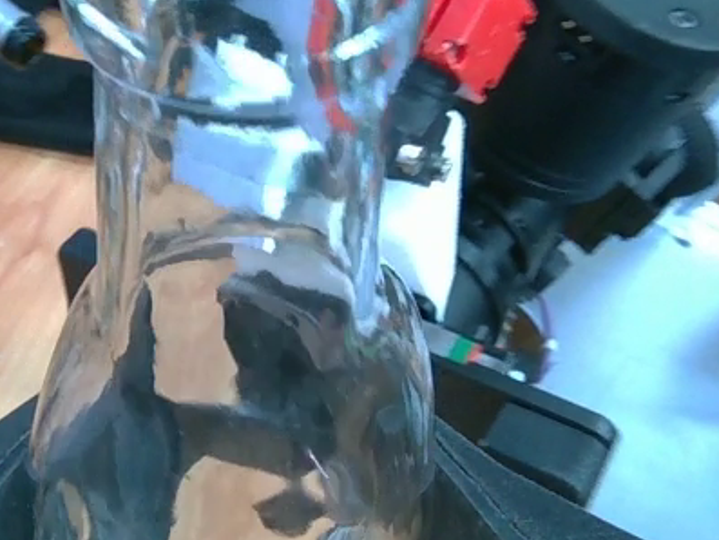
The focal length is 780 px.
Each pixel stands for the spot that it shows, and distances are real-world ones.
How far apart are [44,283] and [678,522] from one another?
517mm

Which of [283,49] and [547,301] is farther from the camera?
[547,301]

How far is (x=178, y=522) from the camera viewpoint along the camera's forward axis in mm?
86

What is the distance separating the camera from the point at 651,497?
25.48 inches

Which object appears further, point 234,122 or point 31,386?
point 31,386

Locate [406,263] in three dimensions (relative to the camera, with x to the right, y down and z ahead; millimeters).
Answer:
(9, -1, 167)

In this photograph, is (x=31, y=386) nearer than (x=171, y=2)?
No

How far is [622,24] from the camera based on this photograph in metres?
0.180

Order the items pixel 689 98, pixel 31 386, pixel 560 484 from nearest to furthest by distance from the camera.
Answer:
pixel 560 484 → pixel 689 98 → pixel 31 386

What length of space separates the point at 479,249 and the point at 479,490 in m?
0.133

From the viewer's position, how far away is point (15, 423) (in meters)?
0.112

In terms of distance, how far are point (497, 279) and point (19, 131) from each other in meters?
0.452

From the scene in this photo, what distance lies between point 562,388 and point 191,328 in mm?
626

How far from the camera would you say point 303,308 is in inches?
3.39

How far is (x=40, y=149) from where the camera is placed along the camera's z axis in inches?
22.55

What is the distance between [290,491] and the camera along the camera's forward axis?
3.42 inches

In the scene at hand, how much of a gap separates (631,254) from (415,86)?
0.739 metres

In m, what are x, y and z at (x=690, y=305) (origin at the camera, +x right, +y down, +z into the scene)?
(0.323, 0.036, 0.828)

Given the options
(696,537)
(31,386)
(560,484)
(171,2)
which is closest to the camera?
(171,2)

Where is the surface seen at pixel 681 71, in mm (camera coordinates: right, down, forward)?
(70, -43, 186)

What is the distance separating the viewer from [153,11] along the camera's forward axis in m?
0.072

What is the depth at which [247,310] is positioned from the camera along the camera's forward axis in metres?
0.084
